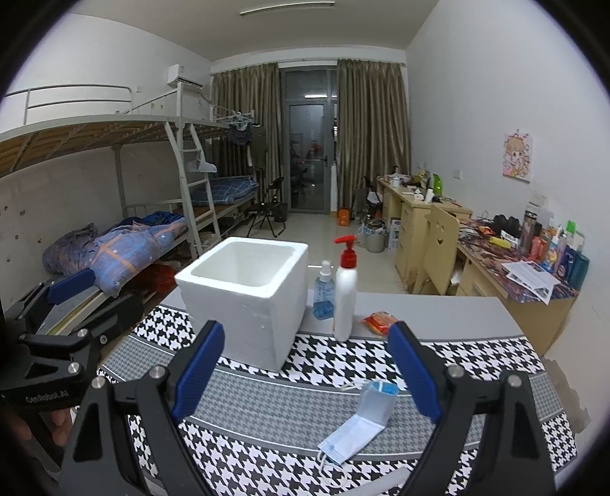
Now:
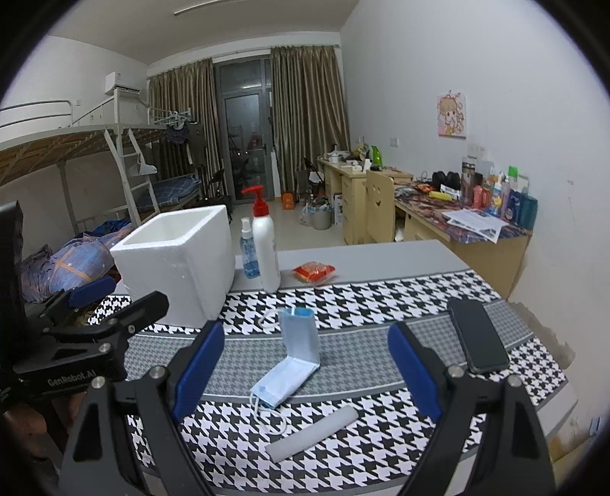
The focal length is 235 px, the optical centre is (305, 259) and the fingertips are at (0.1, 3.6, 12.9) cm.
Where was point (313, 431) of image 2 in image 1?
[369, 487]
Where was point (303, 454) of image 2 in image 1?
out of view
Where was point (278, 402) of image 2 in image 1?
[344, 460]
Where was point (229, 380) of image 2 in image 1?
[295, 431]
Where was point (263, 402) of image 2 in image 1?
[330, 459]
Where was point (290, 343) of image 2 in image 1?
[364, 408]
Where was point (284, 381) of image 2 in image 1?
[352, 441]
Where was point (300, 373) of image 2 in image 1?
[367, 434]
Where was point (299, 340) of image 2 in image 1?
[374, 408]
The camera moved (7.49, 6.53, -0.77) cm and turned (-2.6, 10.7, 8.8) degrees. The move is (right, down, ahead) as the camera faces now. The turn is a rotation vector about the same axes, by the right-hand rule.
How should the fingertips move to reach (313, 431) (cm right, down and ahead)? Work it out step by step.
In image 1: (369, 487)
Lens distortion: too large to triangulate
Depth by eye ~ 19.9 cm
Right of the camera ~ 0.8 cm
Down from the camera ~ 18.2 cm
Offset = (right, down, depth) - fingertips = (0.8, 18.2, 19.9) - (0.1, 3.6, 12.9) = (0.7, 14.6, 7.0) cm
Between the fingers? no
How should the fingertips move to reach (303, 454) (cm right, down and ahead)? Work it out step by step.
In image 1: out of view, so can't triangulate
Depth by eye ~ 18.3 cm
Right of the camera ~ -0.2 cm
Down from the camera ~ 20.5 cm
Offset = (right, down, depth) - fingertips = (-0.2, 20.5, 18.3) - (0.1, 3.6, 12.9) = (-0.3, 16.9, 5.4) cm
Between the fingers? no
